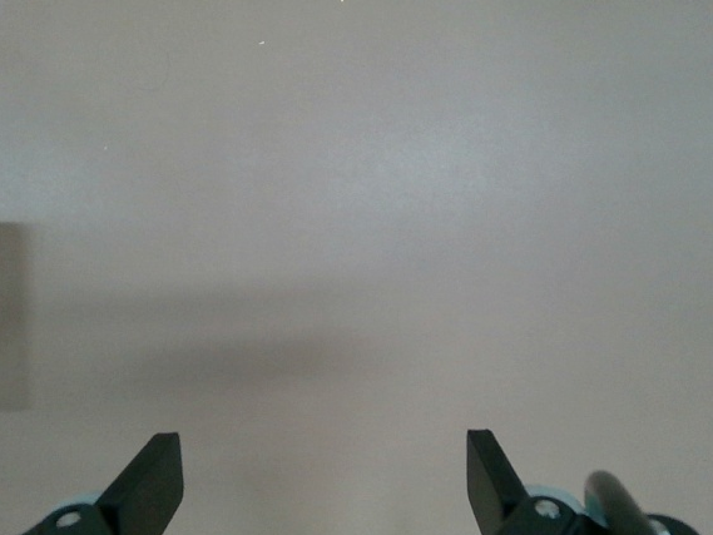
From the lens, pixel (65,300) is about 64 centimetres away.
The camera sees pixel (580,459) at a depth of 66 centimetres.
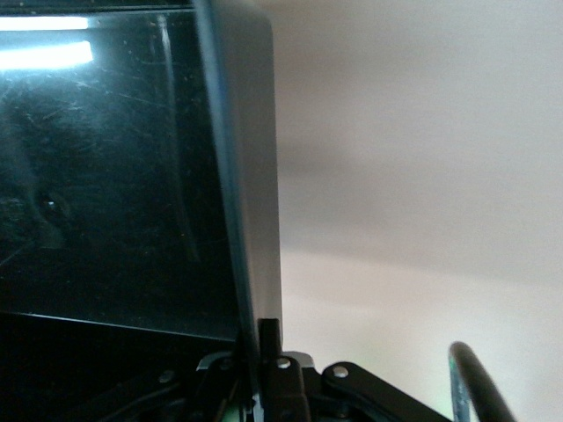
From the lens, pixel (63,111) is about 21 centimetres away.
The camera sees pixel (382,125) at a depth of 29 centimetres.
